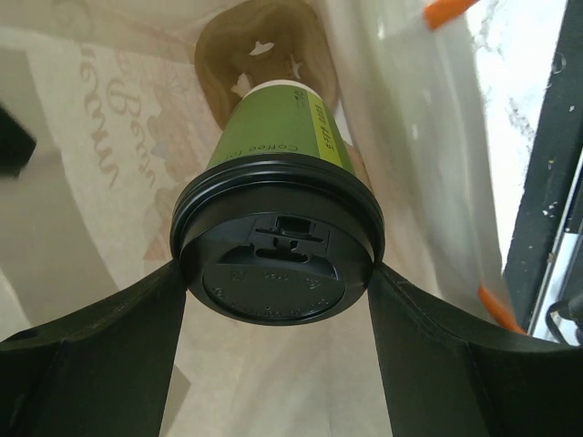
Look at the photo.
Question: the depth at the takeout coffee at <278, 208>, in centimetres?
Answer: 11.3cm

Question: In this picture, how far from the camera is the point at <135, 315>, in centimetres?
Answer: 9.5cm

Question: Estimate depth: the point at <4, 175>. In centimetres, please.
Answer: 10.8cm

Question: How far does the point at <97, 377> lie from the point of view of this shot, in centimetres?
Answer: 7.7cm

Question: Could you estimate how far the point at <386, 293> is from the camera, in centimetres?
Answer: 11.7cm

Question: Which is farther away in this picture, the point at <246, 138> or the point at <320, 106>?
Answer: the point at <320, 106>

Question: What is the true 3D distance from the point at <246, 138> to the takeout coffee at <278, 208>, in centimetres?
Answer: 4.6cm

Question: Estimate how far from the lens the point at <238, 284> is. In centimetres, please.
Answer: 13.5cm

